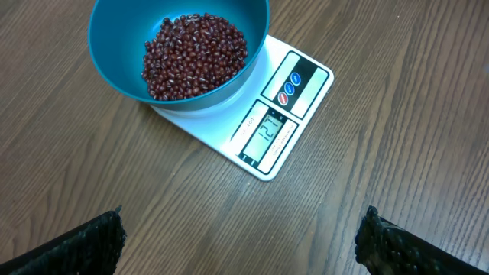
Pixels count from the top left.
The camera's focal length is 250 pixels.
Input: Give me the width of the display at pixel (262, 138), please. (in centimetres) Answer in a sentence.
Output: The width of the display at pixel (262, 138) is 2.0 centimetres.
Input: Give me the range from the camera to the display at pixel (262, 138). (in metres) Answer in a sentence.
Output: Measured from the camera, the display at pixel (262, 138) is 0.274 metres away.
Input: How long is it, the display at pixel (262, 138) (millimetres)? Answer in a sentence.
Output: A ruler laid along the display at pixel (262, 138) would read about 51 millimetres.
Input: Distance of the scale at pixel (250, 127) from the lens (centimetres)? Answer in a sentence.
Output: Along the camera's viewing axis, the scale at pixel (250, 127) is 27.7 centimetres out.
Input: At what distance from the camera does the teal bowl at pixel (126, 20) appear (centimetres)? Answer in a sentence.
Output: Along the camera's viewing axis, the teal bowl at pixel (126, 20) is 26.2 centimetres out.
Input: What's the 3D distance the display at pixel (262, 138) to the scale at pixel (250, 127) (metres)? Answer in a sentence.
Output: Measured point to point, the display at pixel (262, 138) and the scale at pixel (250, 127) are 0.019 metres apart.
